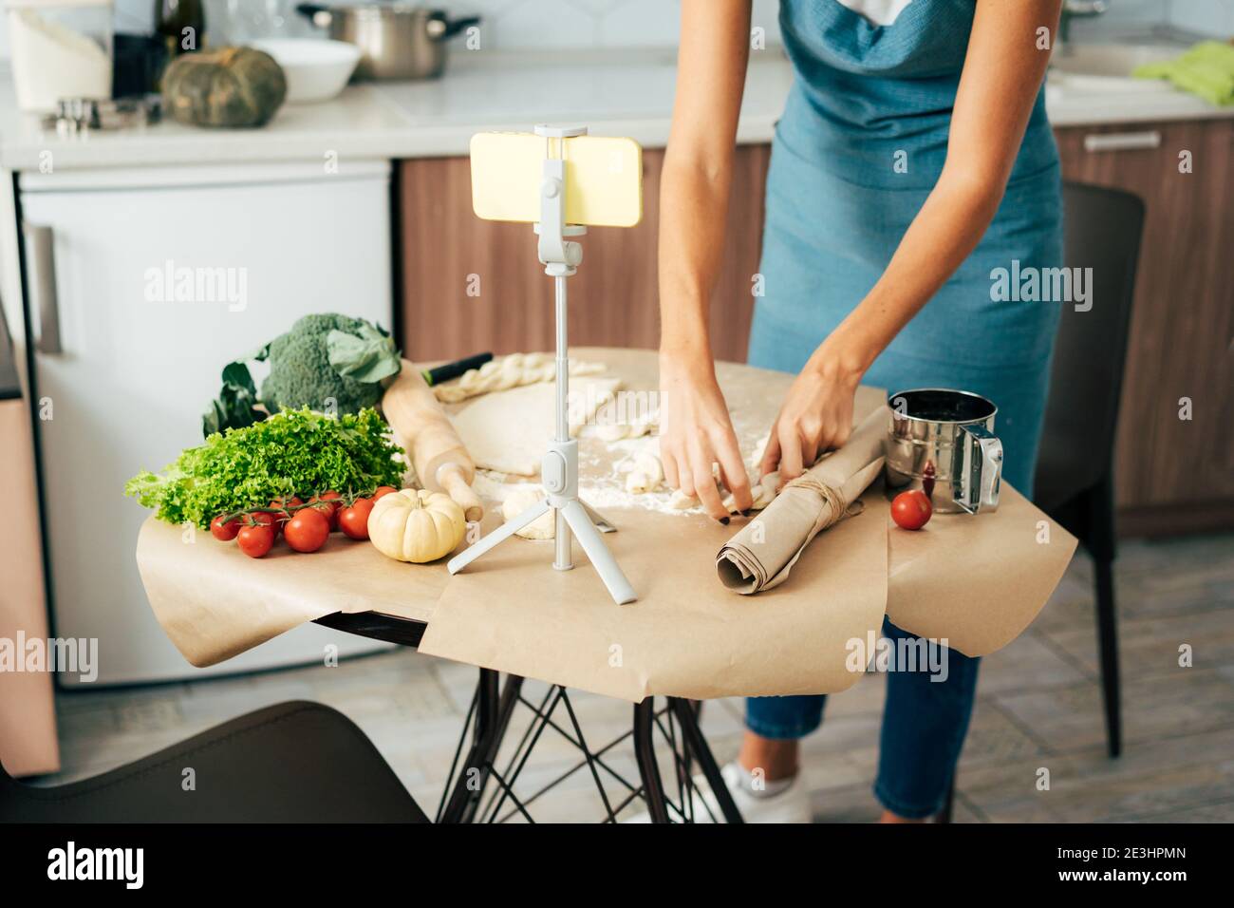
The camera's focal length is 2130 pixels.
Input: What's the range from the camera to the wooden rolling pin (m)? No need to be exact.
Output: 1.9 m
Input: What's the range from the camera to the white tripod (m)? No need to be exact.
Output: 1.8 m
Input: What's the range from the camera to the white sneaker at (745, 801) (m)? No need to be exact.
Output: 2.7 m
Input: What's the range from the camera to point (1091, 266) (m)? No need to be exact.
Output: 2.8 m
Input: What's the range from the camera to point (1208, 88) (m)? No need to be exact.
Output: 3.3 m
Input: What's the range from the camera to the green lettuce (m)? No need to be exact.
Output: 1.9 m
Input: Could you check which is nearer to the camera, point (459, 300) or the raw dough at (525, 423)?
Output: The raw dough at (525, 423)
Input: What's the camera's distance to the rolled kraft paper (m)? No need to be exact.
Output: 1.8 m
